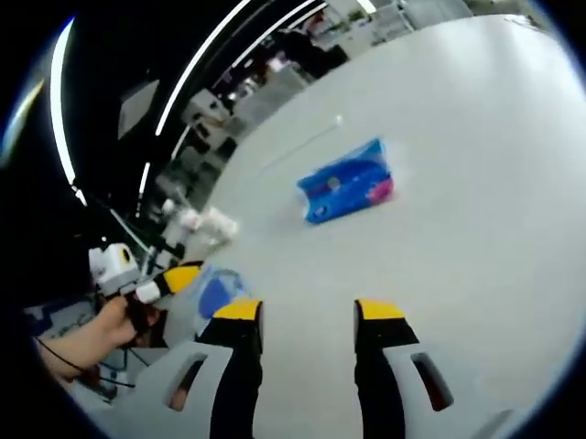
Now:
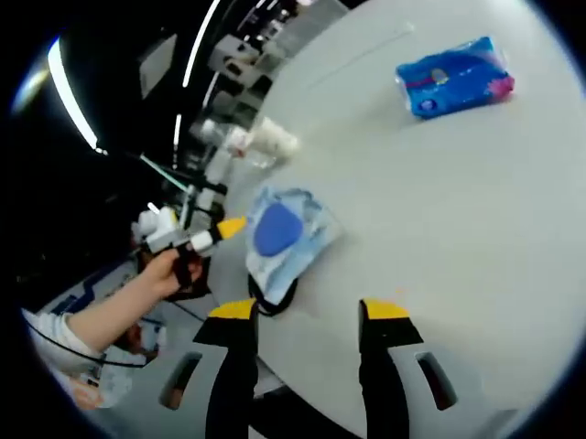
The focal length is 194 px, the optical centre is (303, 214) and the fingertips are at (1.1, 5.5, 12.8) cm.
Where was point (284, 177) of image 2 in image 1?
[223, 259]
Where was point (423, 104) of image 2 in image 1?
[317, 211]
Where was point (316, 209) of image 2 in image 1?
[240, 289]
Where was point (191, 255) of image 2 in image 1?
[144, 306]
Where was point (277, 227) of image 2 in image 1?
[215, 298]
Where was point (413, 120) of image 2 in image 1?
[310, 223]
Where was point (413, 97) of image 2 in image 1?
[311, 204]
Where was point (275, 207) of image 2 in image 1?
[214, 281]
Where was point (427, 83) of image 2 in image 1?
[323, 191]
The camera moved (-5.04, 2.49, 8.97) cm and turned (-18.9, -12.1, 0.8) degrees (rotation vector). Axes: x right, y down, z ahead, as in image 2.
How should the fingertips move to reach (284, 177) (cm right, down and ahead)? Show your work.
In image 1: (223, 259)
Lens distortion: too large to triangulate
Depth by eye: about 35.1 cm
Right of the camera = (x - centre x) * depth / focal length = (284 - 303) * 35.1 / 194 = -3.4 cm
Down from the camera = (y - centre y) * depth / focal length = (177 - 214) * 35.1 / 194 = -6.7 cm
From the fingertips = (right, down, depth) - fingertips = (-3.4, -6.7, 35.1) - (1.1, 5.5, 12.8) = (-4.5, -12.2, 22.3) cm
If I closed now, would that point be between the fingertips? no
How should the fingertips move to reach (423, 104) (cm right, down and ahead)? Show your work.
In image 1: (317, 211)
Lens distortion: too large to triangulate
Depth by eye: about 14.6 cm
Right of the camera: about 12.2 cm
Down from the camera: about -11.1 cm
From the fingertips = (right, down, depth) - fingertips = (12.2, -11.1, 14.6) - (1.1, 5.5, 12.8) = (11.1, -16.6, 1.8) cm
If I closed now, would that point be between the fingertips? no
